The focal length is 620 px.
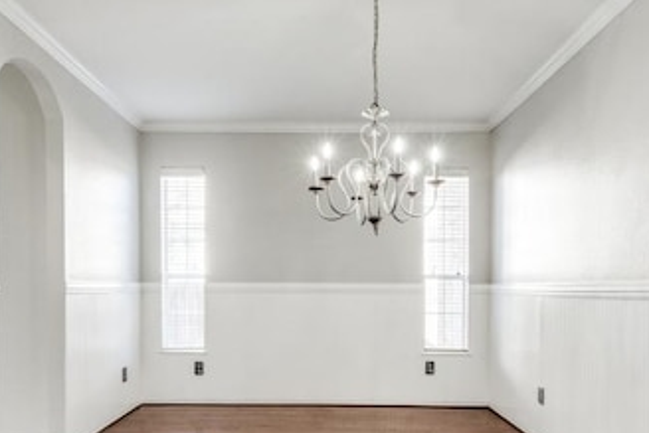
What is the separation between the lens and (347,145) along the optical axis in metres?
6.05

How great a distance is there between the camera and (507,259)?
5.39 m

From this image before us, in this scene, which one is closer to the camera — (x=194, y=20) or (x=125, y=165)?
(x=194, y=20)

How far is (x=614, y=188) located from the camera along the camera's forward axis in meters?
3.47

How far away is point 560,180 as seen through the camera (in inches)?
168

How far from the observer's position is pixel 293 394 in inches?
229

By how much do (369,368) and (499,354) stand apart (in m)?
1.22

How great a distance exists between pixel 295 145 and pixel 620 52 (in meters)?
3.17

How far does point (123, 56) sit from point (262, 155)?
1.94 m

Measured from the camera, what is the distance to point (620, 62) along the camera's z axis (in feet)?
11.4

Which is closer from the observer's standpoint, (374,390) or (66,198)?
(66,198)

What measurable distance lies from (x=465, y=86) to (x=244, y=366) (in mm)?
3189

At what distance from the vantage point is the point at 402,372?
5841 mm

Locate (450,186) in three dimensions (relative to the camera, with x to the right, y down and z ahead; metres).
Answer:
(1.20, -0.26, 6.06)

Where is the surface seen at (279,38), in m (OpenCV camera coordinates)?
(-0.28, -1.09, 4.06)

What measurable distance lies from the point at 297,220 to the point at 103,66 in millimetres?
2255

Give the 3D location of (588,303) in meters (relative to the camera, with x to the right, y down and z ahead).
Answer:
(1.56, 0.53, 3.68)

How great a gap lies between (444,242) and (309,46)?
2.59m

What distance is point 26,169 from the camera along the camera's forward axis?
431cm

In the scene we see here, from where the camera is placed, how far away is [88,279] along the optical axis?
4589 mm

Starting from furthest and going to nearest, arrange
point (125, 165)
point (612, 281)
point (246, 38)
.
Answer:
1. point (125, 165)
2. point (246, 38)
3. point (612, 281)

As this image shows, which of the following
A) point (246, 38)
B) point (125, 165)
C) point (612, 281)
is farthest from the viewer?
point (125, 165)

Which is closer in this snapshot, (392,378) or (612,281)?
(612,281)
